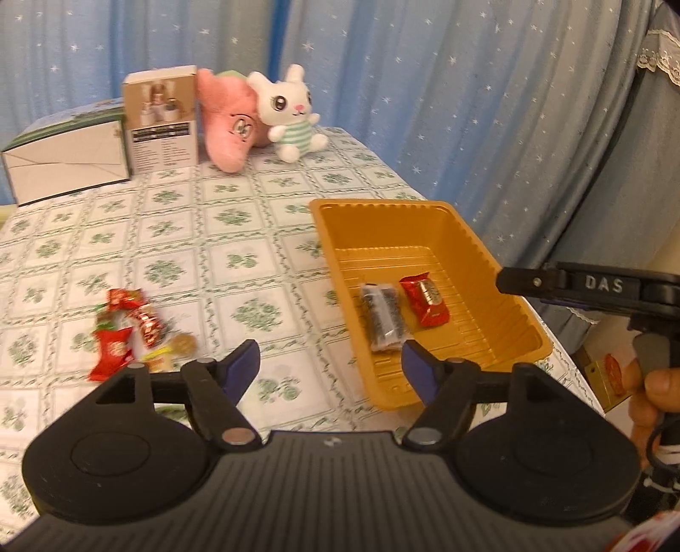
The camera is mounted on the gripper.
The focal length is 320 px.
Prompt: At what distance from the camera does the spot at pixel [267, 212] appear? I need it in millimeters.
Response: About 465 mm

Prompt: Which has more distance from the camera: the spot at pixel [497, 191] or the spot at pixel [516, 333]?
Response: The spot at pixel [497, 191]

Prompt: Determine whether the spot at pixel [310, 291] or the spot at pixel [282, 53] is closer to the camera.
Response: The spot at pixel [310, 291]

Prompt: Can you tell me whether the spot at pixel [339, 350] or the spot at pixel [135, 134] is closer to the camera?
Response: The spot at pixel [339, 350]

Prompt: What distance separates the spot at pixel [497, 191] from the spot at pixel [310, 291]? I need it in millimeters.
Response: About 1028 mm

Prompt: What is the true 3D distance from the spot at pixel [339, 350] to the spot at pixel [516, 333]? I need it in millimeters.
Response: About 204 mm

